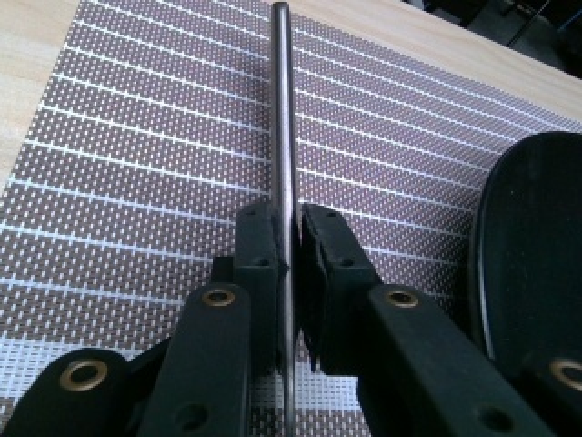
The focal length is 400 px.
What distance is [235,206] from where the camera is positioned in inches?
4.62

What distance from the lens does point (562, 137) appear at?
0.549 ft

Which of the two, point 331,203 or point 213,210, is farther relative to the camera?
point 331,203

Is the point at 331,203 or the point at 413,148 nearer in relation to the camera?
the point at 331,203

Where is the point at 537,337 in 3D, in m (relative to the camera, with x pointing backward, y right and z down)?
(-0.137, 0.080, 0.039)

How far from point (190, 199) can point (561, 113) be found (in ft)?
0.80

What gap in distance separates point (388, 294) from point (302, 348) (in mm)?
29

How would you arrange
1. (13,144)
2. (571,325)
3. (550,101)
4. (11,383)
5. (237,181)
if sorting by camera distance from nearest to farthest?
1. (11,383)
2. (13,144)
3. (237,181)
4. (571,325)
5. (550,101)

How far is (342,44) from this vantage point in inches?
7.28

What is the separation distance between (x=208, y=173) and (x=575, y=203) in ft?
0.51

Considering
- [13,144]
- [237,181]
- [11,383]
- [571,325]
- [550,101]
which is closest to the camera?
[11,383]

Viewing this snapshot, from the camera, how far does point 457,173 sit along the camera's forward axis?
17.6cm

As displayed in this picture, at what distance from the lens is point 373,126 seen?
0.17 meters

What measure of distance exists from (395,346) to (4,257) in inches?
3.32

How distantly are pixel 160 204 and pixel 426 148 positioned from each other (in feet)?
0.39

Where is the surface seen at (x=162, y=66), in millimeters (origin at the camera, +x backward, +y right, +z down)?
(-131, -44, -52)

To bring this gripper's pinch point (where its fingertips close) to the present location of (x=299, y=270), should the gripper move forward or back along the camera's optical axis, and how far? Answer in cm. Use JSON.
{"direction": "back", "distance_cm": 1.8}

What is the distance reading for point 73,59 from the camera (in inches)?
4.56

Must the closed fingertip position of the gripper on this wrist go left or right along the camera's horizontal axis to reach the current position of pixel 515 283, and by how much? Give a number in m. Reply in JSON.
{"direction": "right", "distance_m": 0.076}

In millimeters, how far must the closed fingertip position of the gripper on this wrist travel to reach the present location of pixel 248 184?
24

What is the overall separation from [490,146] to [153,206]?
0.541ft

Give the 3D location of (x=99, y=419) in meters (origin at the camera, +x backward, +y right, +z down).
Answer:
(-0.047, -0.024, 0.025)

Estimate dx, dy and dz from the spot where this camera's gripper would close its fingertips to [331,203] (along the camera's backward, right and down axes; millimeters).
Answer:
(-22, 14, -12)

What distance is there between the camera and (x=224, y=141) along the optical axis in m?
0.13

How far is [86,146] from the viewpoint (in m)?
0.10

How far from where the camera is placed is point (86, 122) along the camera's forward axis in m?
0.11

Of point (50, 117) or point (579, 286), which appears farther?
point (579, 286)
